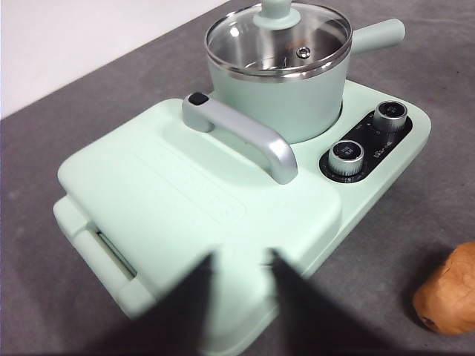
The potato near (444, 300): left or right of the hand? right
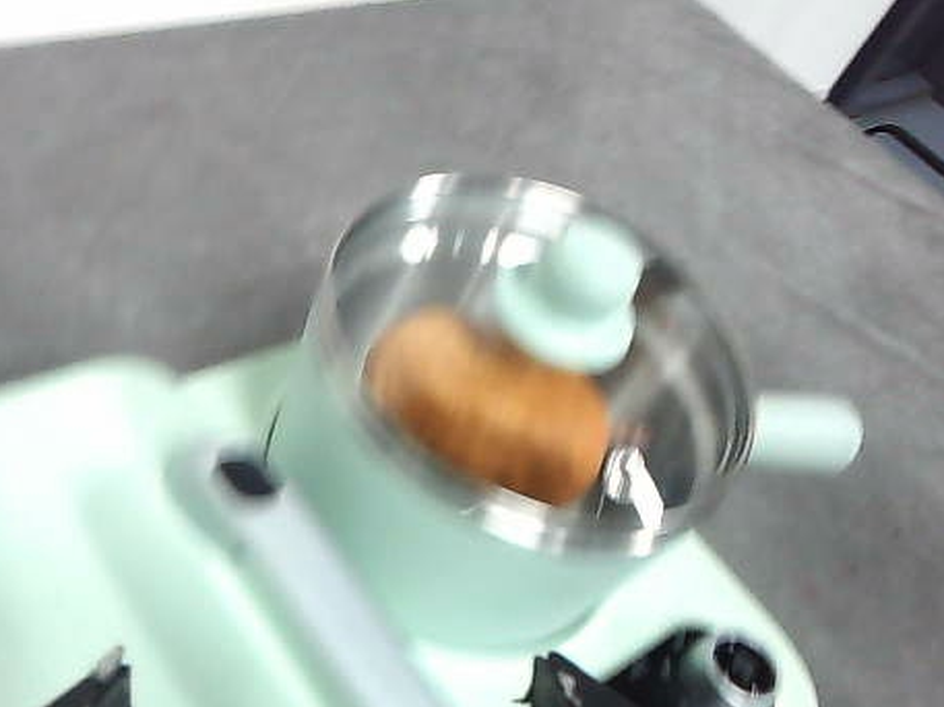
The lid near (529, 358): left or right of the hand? right
